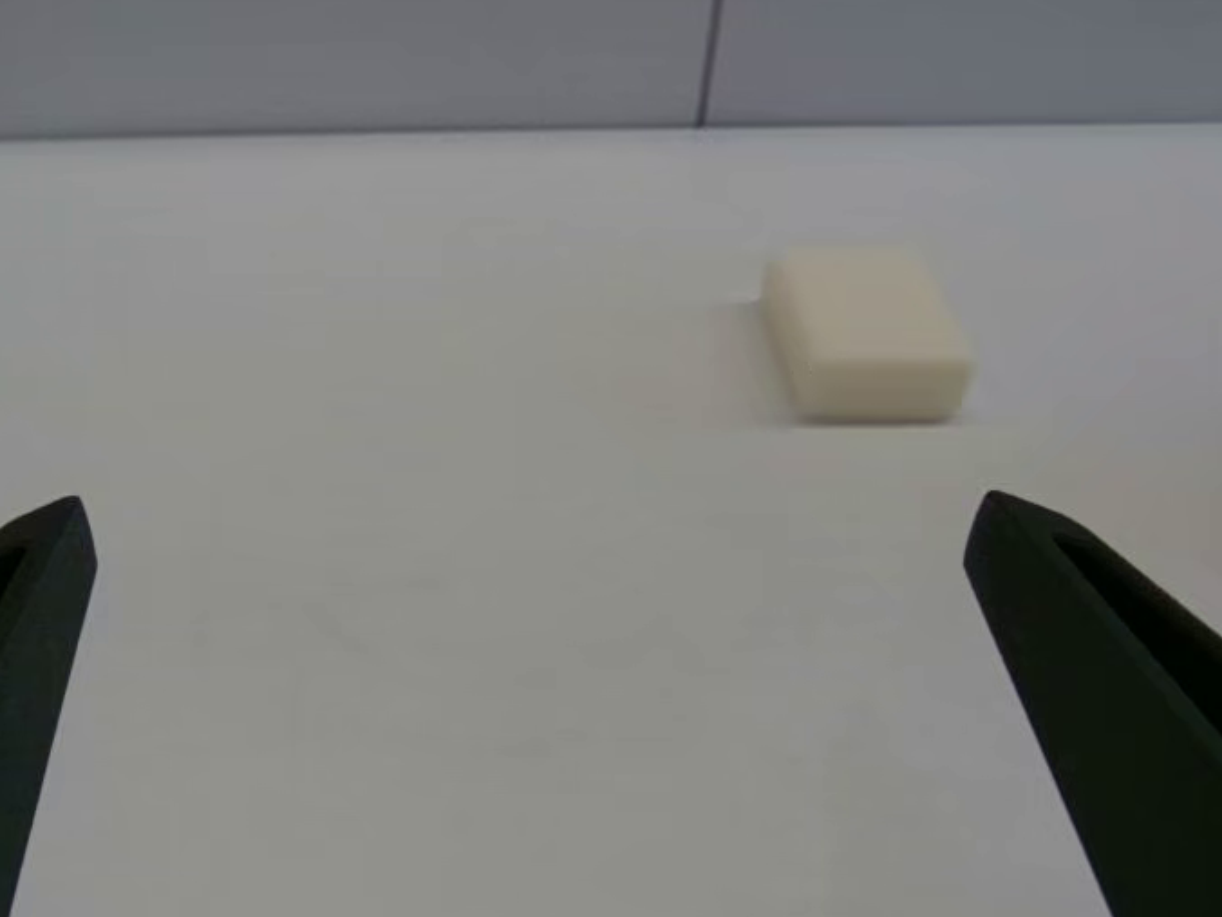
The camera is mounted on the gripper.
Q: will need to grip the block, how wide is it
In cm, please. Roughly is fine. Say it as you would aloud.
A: seven centimetres
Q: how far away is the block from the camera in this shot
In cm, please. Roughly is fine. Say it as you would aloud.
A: forty-two centimetres
